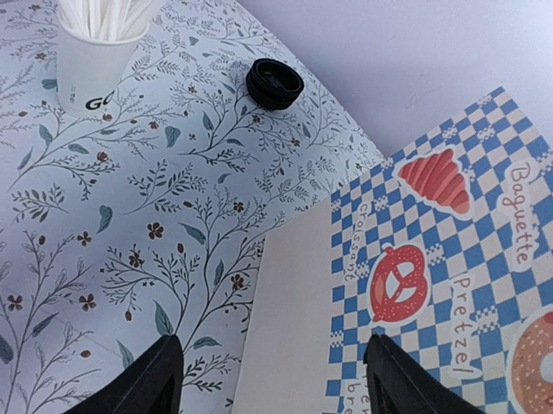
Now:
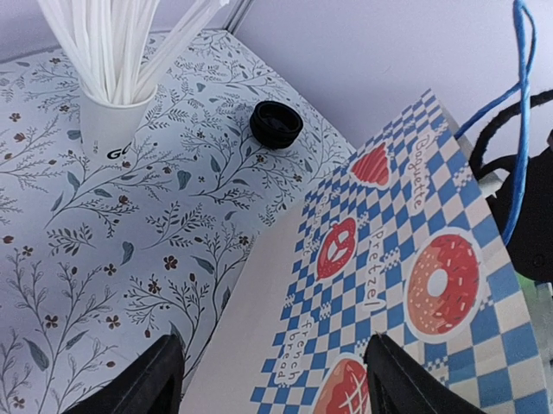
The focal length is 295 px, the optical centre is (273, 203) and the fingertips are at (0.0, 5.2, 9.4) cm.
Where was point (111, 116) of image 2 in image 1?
[94, 56]
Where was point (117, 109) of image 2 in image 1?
[102, 46]
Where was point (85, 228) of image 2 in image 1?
[57, 189]
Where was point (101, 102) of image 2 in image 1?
[83, 37]
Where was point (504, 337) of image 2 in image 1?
out of view
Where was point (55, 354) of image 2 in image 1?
[20, 342]
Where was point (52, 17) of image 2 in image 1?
out of view
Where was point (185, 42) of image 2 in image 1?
out of view
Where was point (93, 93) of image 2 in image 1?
[74, 27]
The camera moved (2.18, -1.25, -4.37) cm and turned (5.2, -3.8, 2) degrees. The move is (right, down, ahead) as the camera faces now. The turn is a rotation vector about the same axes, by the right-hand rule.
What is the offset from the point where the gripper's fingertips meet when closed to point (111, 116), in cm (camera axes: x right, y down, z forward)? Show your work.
Same point in image 1: (94, 56)
Lens distortion: too large to triangulate
Depth: about 25.4 cm
Right of the camera: about -16.1 cm
Down from the camera: about -8.6 cm
From the fingertips = (right, down, depth) - fingertips = (-16.1, -8.6, 25.4) - (0.0, 5.2, 9.4) = (-16.1, -13.8, 16.0) cm
Between the fingers? no
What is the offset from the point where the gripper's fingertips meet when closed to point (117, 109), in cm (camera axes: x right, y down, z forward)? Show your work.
Same point in image 1: (102, 46)
Lens distortion: too large to triangulate
Depth: about 24.8 cm
Right of the camera: about -15.1 cm
Down from the camera: about -9.0 cm
From the fingertips = (right, down, depth) - fingertips = (-15.1, -9.0, 24.8) - (0.0, 5.2, 9.4) = (-15.1, -14.2, 15.4) cm
Between the fingers? no
